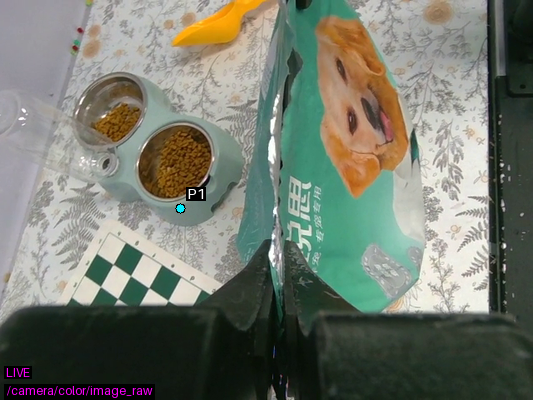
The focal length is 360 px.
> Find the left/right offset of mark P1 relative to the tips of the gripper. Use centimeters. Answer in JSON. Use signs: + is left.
{"left_cm": 13.9}
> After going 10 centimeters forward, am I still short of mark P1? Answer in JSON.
{"answer": true}
